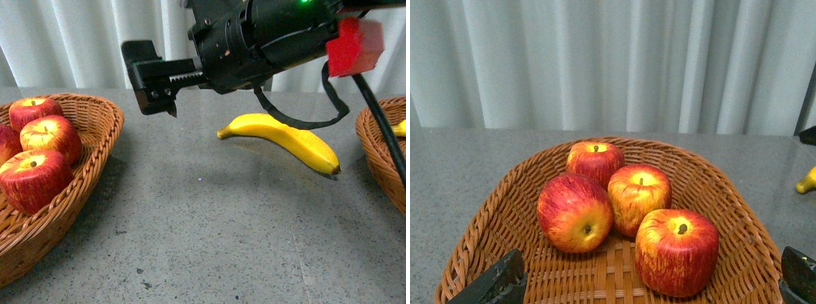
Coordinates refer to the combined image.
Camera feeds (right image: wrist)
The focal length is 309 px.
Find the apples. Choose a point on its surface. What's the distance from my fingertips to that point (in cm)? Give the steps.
Where the fingertips would meet: pixel (646, 252), depth ≈ 10.2 cm
Apples: pixel (677, 248), depth ≈ 23.1 cm
Ahead = object depth - fingertip depth = 23.1 - 10.2 = 12.9 cm
Right of the fingertips ≈ 3.5 cm
Down from the fingertips ≈ 2.4 cm
Distance = √(ahead² + right² + down²) = √(12.9² + 3.5² + 2.4²) = 13.6 cm
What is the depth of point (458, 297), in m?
0.075
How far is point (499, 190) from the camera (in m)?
0.305
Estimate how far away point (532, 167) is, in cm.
36.1
